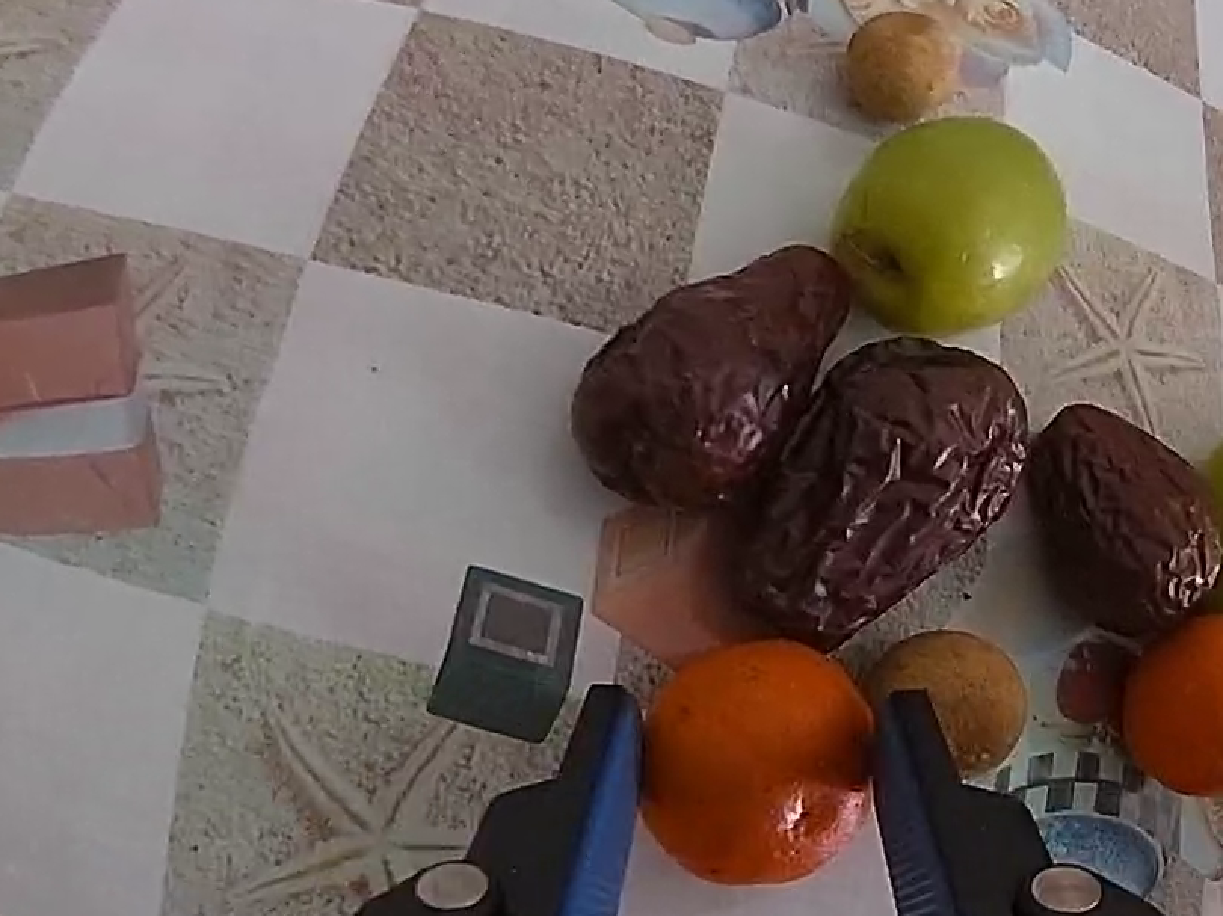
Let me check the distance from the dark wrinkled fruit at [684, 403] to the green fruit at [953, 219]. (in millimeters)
56 millimeters.
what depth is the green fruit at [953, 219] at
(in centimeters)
14.5 centimeters.
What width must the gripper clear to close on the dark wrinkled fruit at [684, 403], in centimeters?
2.7 centimeters.
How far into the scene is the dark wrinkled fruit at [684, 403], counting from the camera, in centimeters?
12.5 centimeters.
